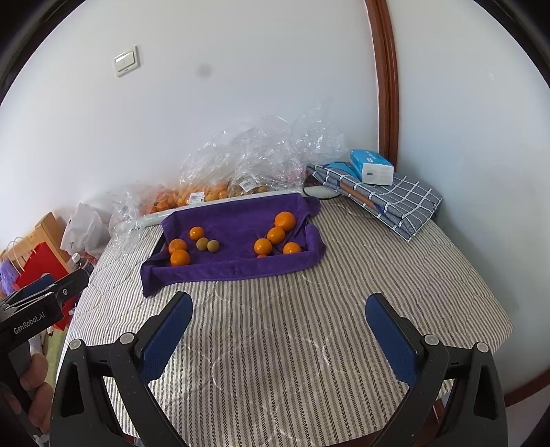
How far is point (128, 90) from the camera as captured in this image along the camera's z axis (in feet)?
1.353

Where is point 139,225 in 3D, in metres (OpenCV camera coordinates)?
(-0.403, -0.026, 0.513)

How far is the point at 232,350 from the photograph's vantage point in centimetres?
25.5

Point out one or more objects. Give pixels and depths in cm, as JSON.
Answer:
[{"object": "checked cloth", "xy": [405, 203], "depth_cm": 43.8}, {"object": "tissue box", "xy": [371, 167], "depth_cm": 47.2}]

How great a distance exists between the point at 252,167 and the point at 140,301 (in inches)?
17.00

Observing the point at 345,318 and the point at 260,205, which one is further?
the point at 260,205

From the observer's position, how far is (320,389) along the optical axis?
202mm

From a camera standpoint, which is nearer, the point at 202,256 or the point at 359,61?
the point at 202,256

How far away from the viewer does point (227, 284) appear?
352mm

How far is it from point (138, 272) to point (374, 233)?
1.708ft

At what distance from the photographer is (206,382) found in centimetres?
21.8

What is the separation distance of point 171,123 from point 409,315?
29.20 inches

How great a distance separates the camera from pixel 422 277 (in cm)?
30.1

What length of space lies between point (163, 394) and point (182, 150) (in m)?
0.628

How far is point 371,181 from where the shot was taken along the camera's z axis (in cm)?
49.1

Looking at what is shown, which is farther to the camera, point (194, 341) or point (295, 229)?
point (295, 229)

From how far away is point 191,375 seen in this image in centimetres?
22.4

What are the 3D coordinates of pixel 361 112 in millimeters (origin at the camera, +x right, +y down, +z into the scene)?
(274, -401, 580)
